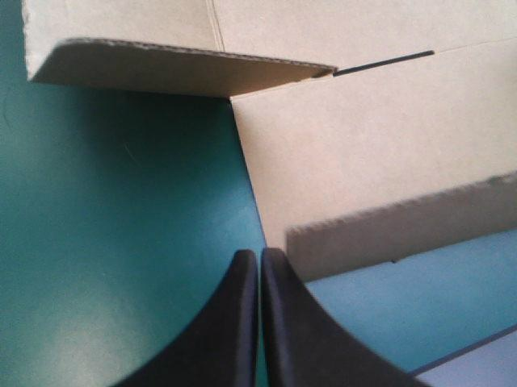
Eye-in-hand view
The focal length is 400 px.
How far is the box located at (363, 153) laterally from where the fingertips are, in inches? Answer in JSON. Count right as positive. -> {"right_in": 2.2}
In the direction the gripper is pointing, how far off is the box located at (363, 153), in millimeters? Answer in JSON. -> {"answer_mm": 103}
